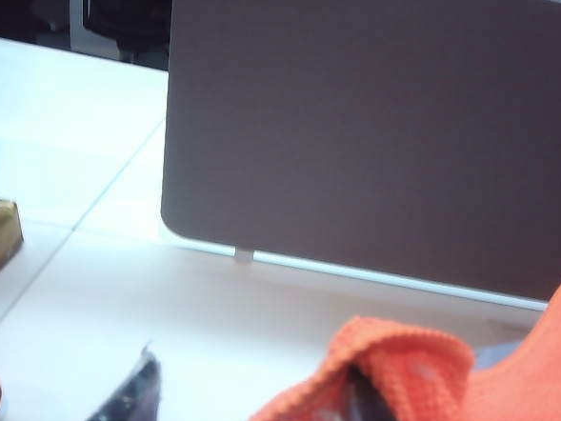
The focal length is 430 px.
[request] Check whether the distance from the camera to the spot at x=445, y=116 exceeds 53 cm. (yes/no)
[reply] No.
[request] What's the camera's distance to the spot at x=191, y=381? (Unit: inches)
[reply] It's roughly 14.8 in from the lens.
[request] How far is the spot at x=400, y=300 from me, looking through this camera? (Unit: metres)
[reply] I'd estimate 0.519 m.
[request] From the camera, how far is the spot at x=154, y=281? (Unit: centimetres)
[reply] 47.0 cm, roughly.
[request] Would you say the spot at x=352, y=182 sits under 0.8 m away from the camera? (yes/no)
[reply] Yes.
